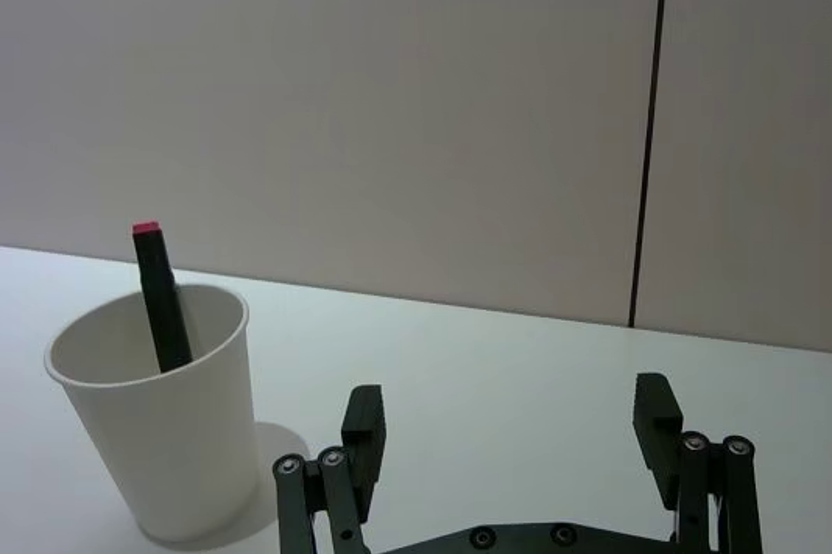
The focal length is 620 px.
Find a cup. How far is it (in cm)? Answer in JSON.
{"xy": [158, 442], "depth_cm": 28.6}
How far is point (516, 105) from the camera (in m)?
0.46
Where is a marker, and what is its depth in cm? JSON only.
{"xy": [161, 302], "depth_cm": 32.9}
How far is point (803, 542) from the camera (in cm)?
33.5
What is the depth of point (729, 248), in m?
0.47
